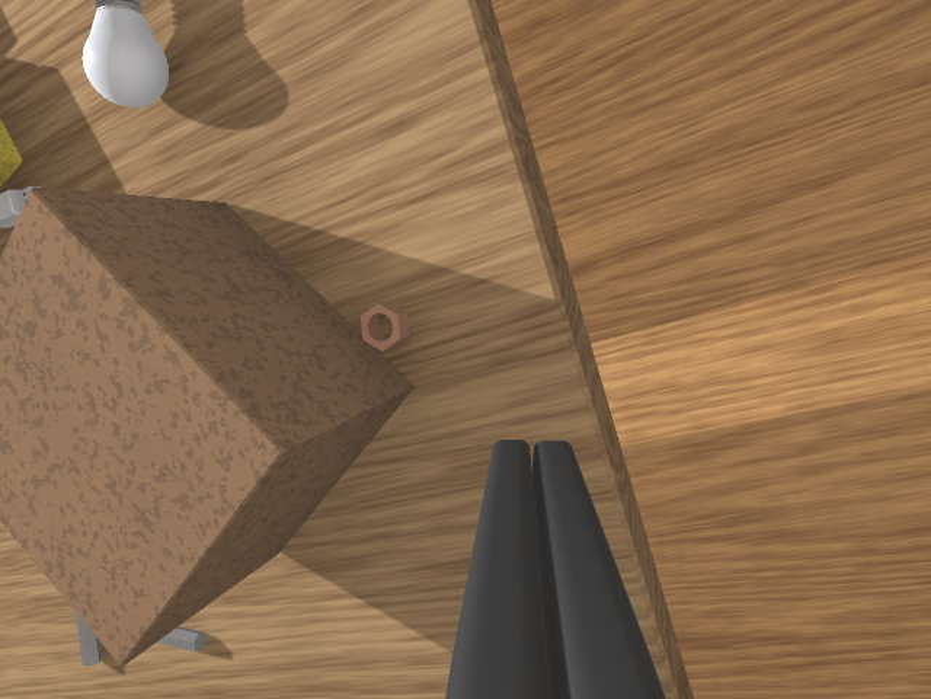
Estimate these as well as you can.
[request] Determine if the end effector, advanced 50 mm along its pointing direction, would still be short of the spot at pixel (x=146, y=353).
[reply] Yep
[request] To grab the bulb, do I steer left or right?
[reply] From the hand's current position, the bulb is to the left.
[request] What's the approach distance from the fingertips to the bulb, in millimeters?
[reply] The remaining forward travel before the fingers are even with the bulb is 178 mm.
[request] What lateral offset separates the box at (x=168, y=404) from the gripper's fingertips, in millimeters?
[reply] To line the gripper up with the box at (x=168, y=404), it needs to move 100 mm to the left.
